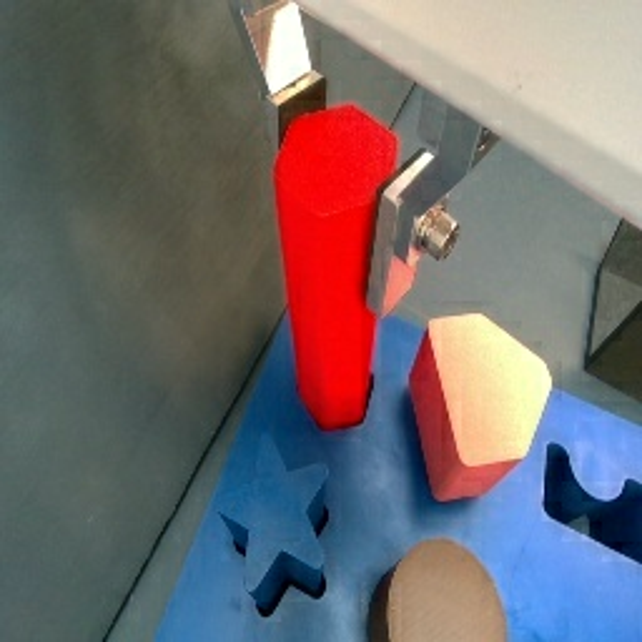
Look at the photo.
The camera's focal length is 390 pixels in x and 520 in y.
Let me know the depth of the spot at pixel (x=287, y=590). Roughly 178 millimetres.
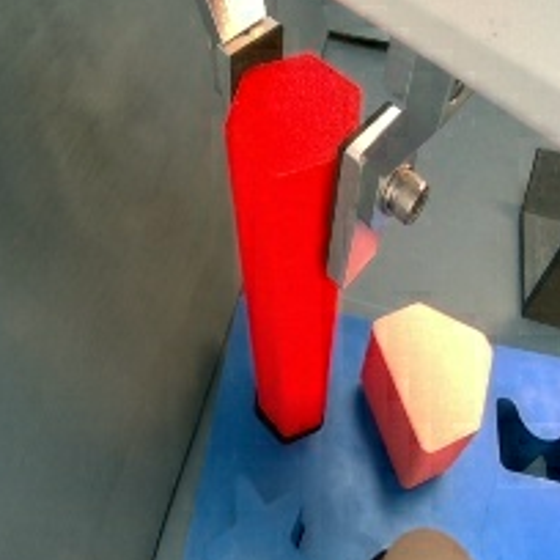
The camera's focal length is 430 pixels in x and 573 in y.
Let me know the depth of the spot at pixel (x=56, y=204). Roughly 238 millimetres.
